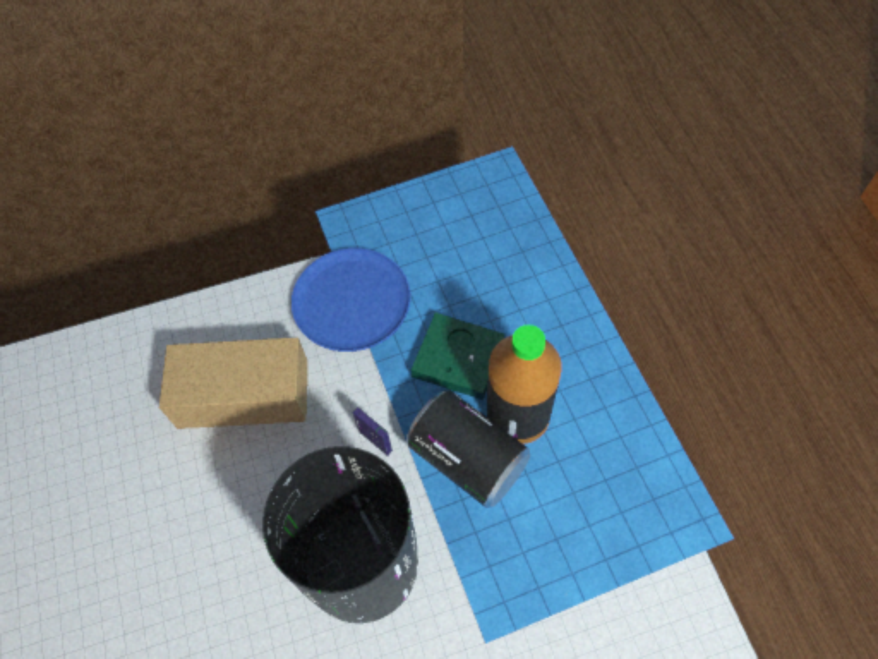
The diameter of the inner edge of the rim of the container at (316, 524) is 119 mm.
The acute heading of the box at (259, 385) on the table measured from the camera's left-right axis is 3 degrees.
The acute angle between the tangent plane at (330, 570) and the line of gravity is 90 degrees.
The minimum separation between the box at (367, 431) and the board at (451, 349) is 78 mm.
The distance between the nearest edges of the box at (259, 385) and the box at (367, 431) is 61 mm.
